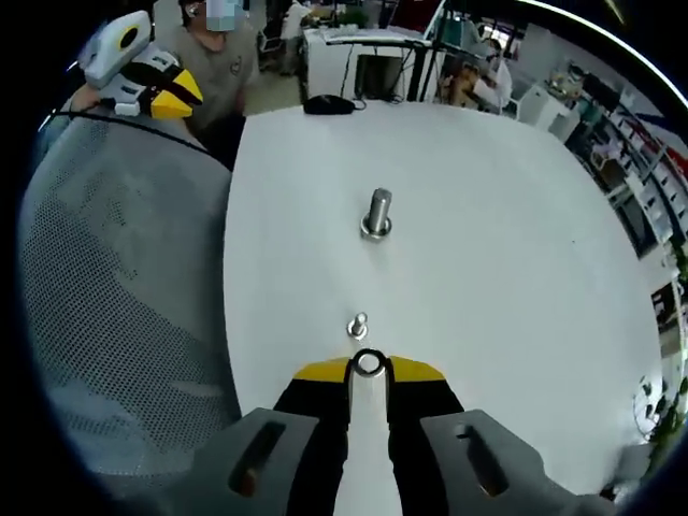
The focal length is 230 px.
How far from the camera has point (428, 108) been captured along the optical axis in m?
0.49

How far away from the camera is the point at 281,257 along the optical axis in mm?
251

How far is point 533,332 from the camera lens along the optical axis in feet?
0.72

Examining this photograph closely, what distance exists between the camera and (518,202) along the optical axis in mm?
332

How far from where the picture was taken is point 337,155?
1.136 feet

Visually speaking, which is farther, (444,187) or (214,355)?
(444,187)

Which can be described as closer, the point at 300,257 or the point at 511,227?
the point at 300,257

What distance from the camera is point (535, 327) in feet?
0.73

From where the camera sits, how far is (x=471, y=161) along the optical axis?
374mm

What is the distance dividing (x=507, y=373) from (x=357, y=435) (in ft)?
0.59

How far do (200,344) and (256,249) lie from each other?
0.13 metres

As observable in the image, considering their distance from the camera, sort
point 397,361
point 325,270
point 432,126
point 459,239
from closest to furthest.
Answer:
1. point 397,361
2. point 325,270
3. point 459,239
4. point 432,126

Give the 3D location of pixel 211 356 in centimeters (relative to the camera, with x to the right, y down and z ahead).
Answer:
(-15.9, 10.8, 19.5)

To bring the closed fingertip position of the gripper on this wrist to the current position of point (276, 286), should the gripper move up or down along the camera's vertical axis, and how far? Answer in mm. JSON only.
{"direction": "up", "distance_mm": 24}

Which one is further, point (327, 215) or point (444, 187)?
point (444, 187)

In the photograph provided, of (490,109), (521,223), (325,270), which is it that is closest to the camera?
(325,270)

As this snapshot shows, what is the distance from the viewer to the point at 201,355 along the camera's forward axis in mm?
190

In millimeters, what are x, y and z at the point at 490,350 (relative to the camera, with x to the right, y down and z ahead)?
(151, 105, 209)

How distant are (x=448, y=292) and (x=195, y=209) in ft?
1.13

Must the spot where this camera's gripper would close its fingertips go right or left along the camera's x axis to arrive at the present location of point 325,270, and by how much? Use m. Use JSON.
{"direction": "left", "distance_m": 0.045}

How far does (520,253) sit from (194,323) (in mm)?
444

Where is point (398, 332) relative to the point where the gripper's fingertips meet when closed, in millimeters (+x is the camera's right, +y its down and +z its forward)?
(31, 20, 90)

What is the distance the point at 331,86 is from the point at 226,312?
84.43 inches

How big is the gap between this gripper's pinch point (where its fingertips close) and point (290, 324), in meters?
0.12

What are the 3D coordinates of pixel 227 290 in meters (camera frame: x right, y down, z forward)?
(-0.146, 0.038, 0.227)

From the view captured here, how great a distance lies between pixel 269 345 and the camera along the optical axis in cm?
20.3

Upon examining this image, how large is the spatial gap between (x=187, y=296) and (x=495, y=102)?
2578 millimetres
